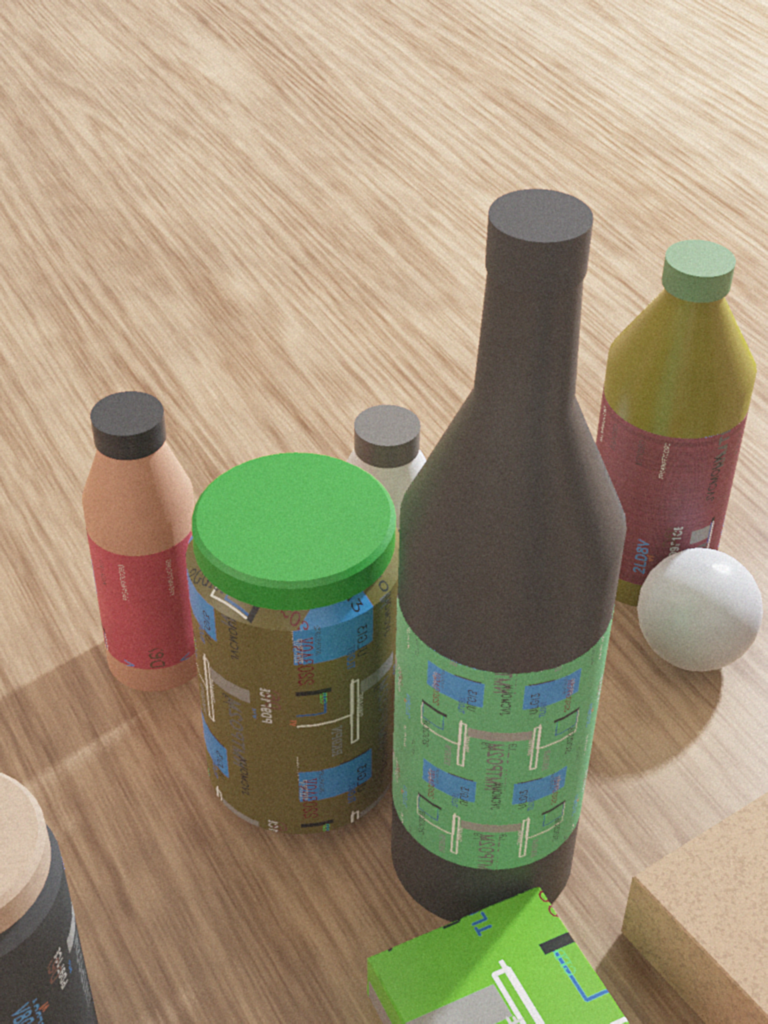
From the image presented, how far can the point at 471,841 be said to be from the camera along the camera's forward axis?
21.87 inches

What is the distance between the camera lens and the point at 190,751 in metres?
0.658

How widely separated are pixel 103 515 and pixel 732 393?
277 mm

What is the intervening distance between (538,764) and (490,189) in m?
0.600

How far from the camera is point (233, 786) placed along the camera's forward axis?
2.010 ft

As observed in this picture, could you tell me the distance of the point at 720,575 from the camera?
66.6cm

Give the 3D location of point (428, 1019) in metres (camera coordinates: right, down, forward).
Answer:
(0.016, 0.183, 0.533)

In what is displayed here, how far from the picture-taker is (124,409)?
0.608m

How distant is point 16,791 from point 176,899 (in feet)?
0.502

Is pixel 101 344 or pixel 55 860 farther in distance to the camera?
pixel 101 344

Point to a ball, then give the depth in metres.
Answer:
[700, 610], 0.660 metres

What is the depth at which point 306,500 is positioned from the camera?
0.561 meters

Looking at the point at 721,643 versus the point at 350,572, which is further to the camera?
the point at 721,643

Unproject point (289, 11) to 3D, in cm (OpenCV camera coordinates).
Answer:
(-8.0, -42.6, 126.2)

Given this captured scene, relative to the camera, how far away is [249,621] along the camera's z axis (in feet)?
1.770

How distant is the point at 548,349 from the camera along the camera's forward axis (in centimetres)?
43.5

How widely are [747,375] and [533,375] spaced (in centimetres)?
24.6
